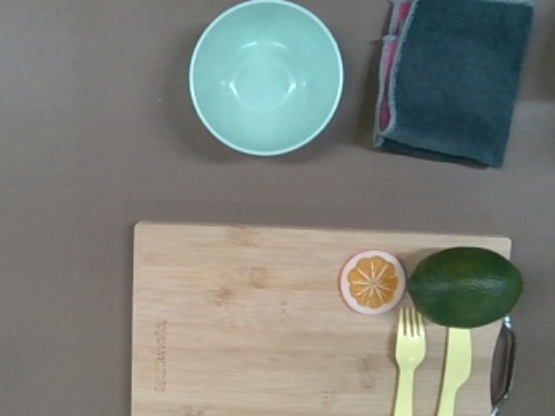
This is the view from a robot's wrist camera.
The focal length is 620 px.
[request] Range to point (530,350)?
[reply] 58.9cm
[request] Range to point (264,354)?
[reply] 55.8cm
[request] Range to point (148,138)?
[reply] 53.9cm
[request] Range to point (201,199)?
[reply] 54.9cm
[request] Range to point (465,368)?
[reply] 57.3cm
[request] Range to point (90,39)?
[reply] 52.6cm
